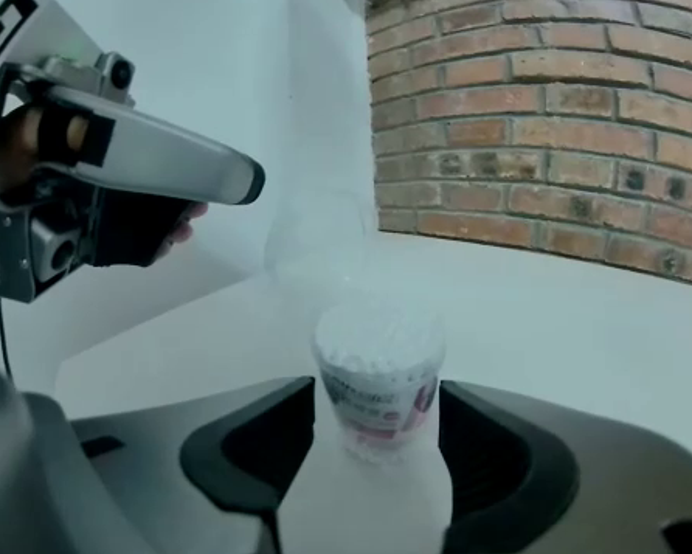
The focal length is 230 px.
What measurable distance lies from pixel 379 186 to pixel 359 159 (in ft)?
0.261

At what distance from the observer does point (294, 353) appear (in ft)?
0.638

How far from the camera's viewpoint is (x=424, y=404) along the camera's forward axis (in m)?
0.096

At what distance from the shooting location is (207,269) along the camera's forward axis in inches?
13.35

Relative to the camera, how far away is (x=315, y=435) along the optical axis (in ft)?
0.402

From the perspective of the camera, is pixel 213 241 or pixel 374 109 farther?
pixel 374 109

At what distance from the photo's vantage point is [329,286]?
12.11 inches

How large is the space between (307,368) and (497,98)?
48.4cm

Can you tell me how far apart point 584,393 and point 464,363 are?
9.1cm

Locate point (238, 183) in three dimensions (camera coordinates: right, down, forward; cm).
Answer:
(-4.9, -4.1, 9.8)

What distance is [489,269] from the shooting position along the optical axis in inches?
11.84

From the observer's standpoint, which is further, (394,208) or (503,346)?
(394,208)

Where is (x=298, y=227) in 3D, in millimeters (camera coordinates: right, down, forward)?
(-89, -92, 433)

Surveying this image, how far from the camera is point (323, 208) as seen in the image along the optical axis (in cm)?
45.9

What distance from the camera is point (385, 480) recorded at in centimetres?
9.4

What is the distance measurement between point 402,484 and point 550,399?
0.358ft

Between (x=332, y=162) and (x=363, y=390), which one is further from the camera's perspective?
(x=332, y=162)

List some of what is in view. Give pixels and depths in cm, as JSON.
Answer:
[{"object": "container", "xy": [379, 374], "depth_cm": 7.2}]
